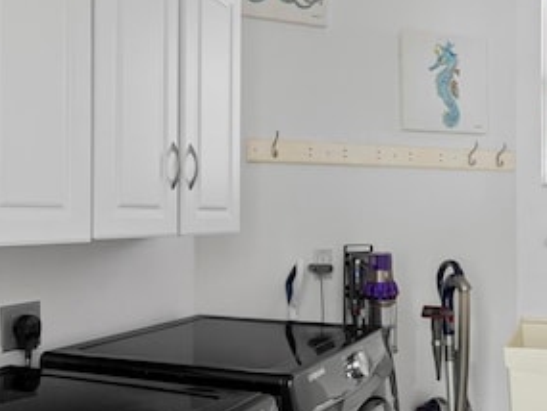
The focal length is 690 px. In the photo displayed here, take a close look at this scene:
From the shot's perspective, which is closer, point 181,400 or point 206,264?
point 181,400

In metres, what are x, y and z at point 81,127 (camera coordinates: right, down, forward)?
(-0.42, -0.17, 1.60)

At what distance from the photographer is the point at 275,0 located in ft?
9.35

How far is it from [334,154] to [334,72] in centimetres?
36

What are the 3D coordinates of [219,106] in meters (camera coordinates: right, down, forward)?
(-0.16, -0.31, 2.19)

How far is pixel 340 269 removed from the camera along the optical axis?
2909 mm

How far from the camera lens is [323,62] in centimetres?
294

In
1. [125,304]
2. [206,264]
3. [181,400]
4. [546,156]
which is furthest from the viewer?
[546,156]

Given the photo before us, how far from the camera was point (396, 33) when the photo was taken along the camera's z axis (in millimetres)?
3071

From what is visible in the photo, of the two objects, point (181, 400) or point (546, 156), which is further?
point (546, 156)

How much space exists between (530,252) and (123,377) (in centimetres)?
219

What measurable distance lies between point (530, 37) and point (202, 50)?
190 centimetres

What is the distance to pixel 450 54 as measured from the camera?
3133mm

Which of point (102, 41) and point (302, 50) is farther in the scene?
point (302, 50)

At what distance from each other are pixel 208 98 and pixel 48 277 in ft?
2.25

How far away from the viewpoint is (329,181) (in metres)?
2.93

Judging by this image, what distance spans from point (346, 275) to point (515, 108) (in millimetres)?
1235

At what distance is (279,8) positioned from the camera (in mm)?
2856

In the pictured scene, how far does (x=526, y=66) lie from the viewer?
10.7 ft

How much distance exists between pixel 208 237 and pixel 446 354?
3.67 feet

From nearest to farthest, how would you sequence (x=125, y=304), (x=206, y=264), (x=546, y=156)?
(x=125, y=304)
(x=206, y=264)
(x=546, y=156)

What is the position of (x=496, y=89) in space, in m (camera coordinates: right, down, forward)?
(1.07, -0.56, 3.23)

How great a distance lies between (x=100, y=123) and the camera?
1.66 m
